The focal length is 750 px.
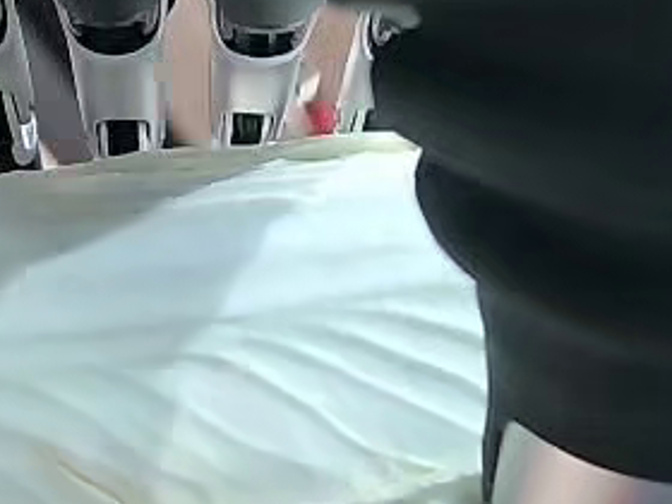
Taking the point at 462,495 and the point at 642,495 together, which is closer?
the point at 642,495

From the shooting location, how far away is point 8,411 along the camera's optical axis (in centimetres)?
10.6

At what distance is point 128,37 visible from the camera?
0.449ft

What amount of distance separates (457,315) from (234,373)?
0.119 ft

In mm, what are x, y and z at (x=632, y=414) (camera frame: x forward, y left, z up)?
(67, -24, -14)

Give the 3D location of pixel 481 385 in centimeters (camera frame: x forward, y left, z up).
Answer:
(11.7, -2.1, -2.0)

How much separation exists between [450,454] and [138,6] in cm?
8.8

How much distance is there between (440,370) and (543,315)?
0.056m

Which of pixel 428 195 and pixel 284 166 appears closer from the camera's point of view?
pixel 428 195

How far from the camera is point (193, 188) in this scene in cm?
13.1

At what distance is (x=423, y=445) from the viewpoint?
113mm

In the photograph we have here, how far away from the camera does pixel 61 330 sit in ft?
0.376

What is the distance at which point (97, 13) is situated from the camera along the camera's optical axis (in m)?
0.129

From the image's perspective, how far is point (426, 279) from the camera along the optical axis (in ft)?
0.416

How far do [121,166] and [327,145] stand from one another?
37mm

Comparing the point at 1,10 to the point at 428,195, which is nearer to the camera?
the point at 428,195

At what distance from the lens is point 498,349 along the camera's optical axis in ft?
0.243

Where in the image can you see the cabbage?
(6,404)
